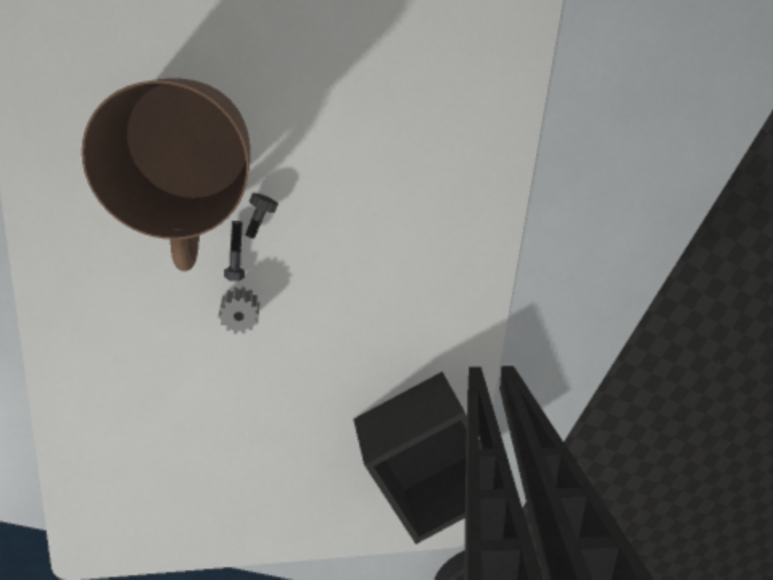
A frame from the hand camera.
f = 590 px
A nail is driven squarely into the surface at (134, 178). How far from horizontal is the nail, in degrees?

~3 deg

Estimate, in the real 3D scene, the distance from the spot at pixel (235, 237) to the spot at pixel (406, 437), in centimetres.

~19.3 cm

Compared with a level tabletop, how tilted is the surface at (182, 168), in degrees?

~0 deg

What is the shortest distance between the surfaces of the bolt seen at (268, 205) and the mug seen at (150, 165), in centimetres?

~1.2 cm

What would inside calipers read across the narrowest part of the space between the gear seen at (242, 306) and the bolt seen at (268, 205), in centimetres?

~4.1 cm

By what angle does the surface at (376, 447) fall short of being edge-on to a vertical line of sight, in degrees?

~1 deg

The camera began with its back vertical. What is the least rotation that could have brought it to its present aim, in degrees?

~66 deg

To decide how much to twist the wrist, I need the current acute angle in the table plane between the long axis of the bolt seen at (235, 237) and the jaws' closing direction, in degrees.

~81 deg

